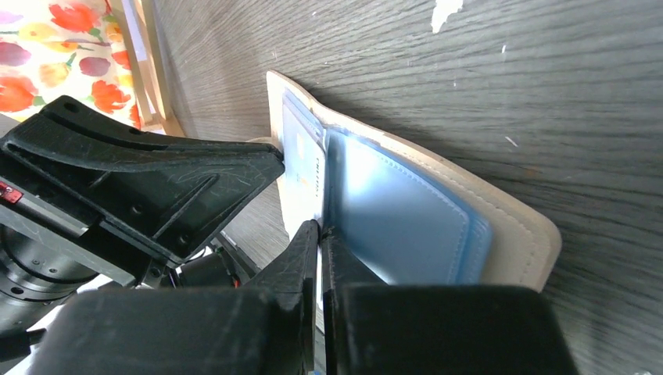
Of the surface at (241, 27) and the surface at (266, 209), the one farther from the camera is the surface at (266, 209).
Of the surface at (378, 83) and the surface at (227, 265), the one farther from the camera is the surface at (227, 265).
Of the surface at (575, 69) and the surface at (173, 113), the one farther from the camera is the surface at (173, 113).
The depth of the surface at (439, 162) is 9 centimeters.
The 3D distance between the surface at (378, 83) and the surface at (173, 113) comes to 46 centimeters.
